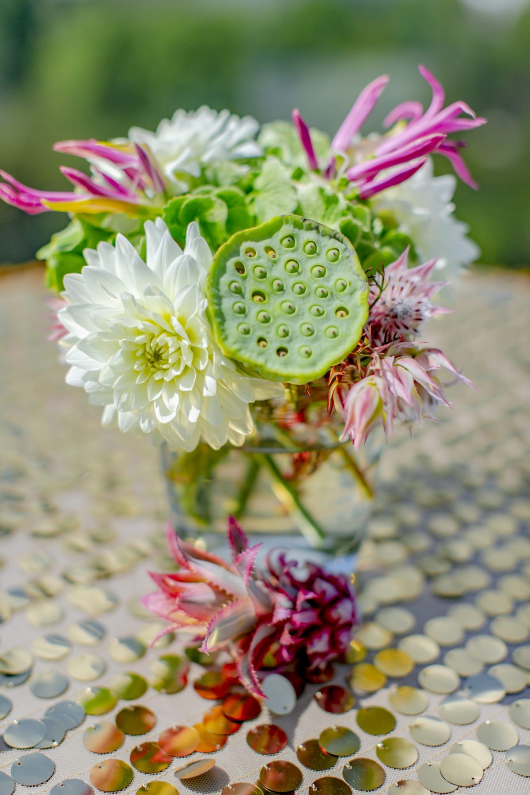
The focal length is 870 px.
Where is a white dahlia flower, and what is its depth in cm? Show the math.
Pixel: (156, 343)
Edge pixels: (98, 245), (217, 448)
Size in pixels = sqrt((217 - 98)**2 + (448 - 245)**2) = 235 px
Actual size ~ 9.7 cm
Distance = focal length * actual size / size in pixels = 870 * 9.7 / 235 = 35.9 cm
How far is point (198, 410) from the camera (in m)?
0.354
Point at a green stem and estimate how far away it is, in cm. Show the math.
Pixel: (292, 502)
Edge pixels: (260, 453), (321, 546)
Size in pixels = sqrt((321 - 260)**2 + (546 - 453)**2) = 111 px
Actual size ~ 5.8 cm
Distance = focal length * actual size / size in pixels = 870 * 5.8 / 111 = 45.5 cm
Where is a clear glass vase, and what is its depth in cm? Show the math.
Pixel: (275, 493)
Edge pixels: (168, 491), (372, 494)
Size in pixels = sqrt((372 - 168)**2 + (494 - 491)**2) = 204 px
Actual size ~ 10.7 cm
Distance = focal length * actual size / size in pixels = 870 * 10.7 / 204 = 45.6 cm
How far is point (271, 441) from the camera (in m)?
0.436
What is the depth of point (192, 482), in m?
0.461
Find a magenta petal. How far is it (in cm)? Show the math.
Pixel: (358, 113)
Edge pixels: (335, 150), (384, 75)
Size in pixels = sqrt((384 - 335)**2 + (150 - 75)**2) = 90 px
Actual size ~ 4.4 cm
Distance = focal length * actual size / size in pixels = 870 * 4.4 / 90 = 42.5 cm
